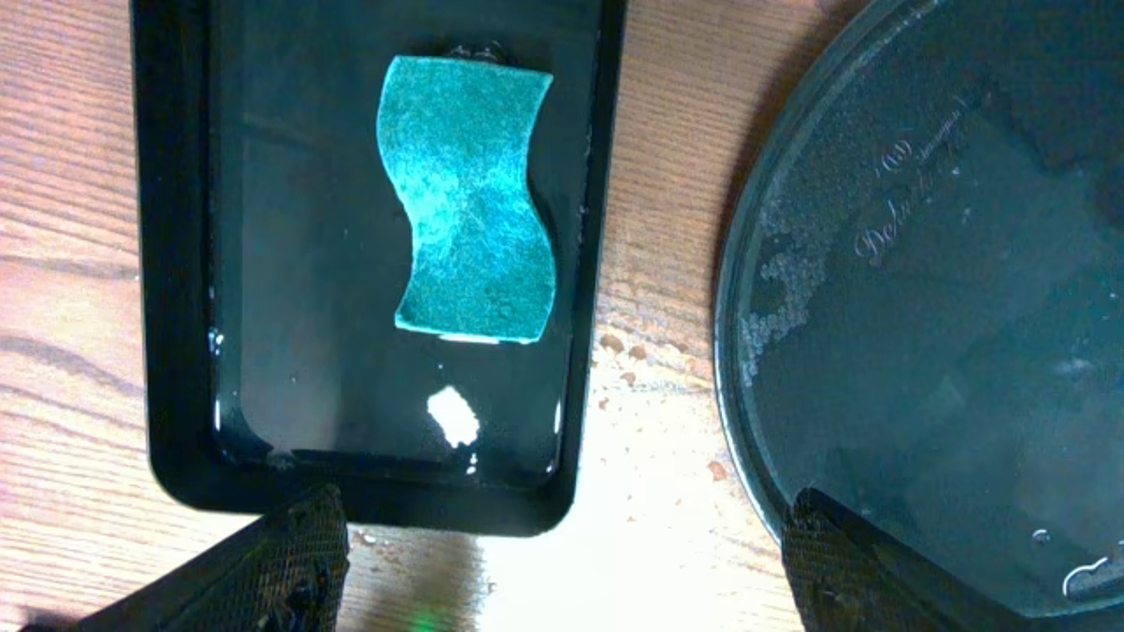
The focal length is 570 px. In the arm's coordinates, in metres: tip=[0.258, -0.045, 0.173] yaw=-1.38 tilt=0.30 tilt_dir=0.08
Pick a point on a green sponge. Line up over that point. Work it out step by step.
Green sponge: pixel (459, 107)
Spot straight below the gripper: (551, 326)
Error right in the image: about -0.038 m
Error up in the image: about 0.094 m
Image right, in the arm's axes = (cos(yaw), sin(yaw)) = (cos(-1.38), sin(-1.38)) = (0.190, -0.982)
Image up, in the arm's axes = (-sin(yaw), cos(yaw)) = (0.982, 0.190)
Move = error right * image right + error up * image up = -0.038 * (0.190, -0.982) + 0.094 * (0.982, 0.190) = (0.085, 0.055) m
Target = tip + move = (0.258, -0.045) + (0.085, 0.055) = (0.343, 0.010) m
Distance to move = sqrt(0.085^2 + 0.055^2) = 0.101 m
Already lined up (within 0.02 m)? 0.101 >= 0.02, so no
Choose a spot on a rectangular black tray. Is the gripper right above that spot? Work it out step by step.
Rectangular black tray: pixel (294, 385)
Spot straight below the gripper: (551, 326)
Error right in the image: about -0.126 m
Error up in the image: about -0.031 m
Image right, in the arm's axes = (cos(yaw), sin(yaw)) = (cos(-1.38), sin(-1.38)) = (0.190, -0.982)
Image up, in the arm's axes = (-sin(yaw), cos(yaw)) = (0.982, 0.190)
Move = error right * image right + error up * image up = -0.126 * (0.190, -0.982) + (-0.031) * (0.982, 0.190) = (-0.054, 0.118) m
Target = tip + move = (0.258, -0.045) + (-0.054, 0.118) = (0.204, 0.073) m
Distance to move = sqrt((-0.054)^2 + 0.118^2) = 0.130 m
Lined up (within 0.02 m)? 0.130 >= 0.02, so no
